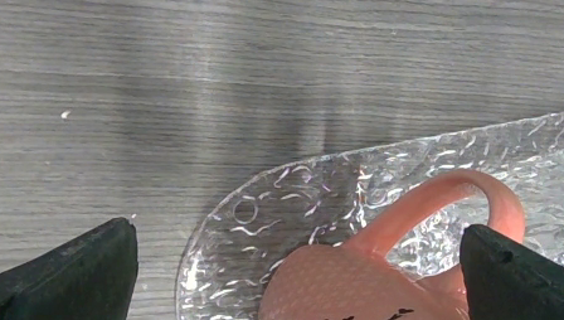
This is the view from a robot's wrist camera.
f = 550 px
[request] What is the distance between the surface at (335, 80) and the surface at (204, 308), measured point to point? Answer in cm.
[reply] ~10.9 centimetres.
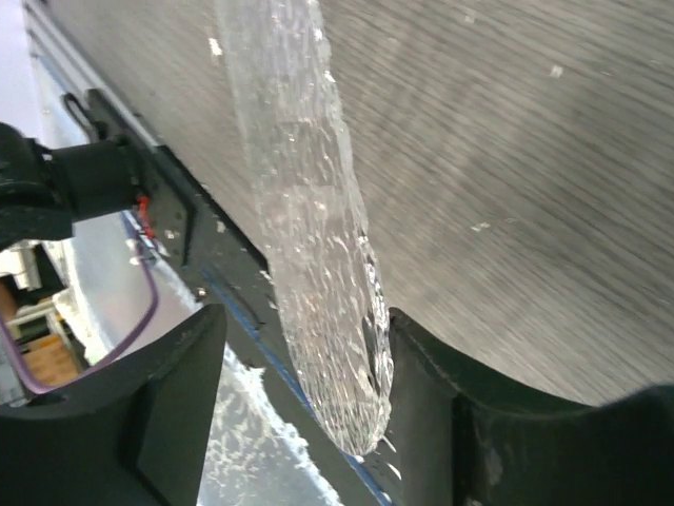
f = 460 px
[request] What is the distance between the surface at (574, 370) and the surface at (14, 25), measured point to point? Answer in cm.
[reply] ~67.5 centimetres.
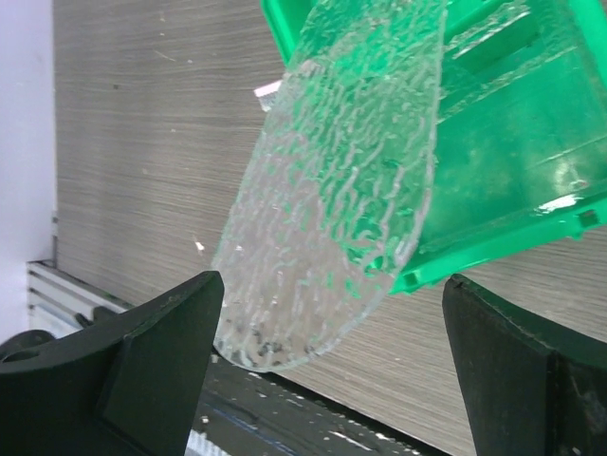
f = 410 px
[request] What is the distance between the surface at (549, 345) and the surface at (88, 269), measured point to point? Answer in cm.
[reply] ~61.8 centimetres.
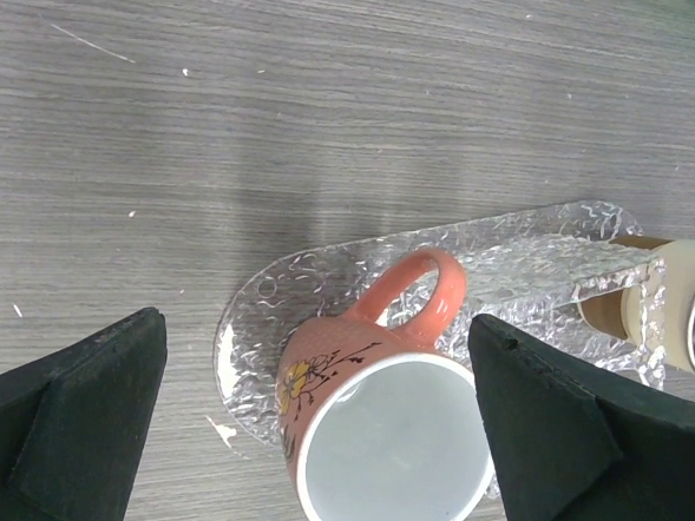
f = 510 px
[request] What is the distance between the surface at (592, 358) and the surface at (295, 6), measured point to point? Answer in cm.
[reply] ~29.0 centimetres.
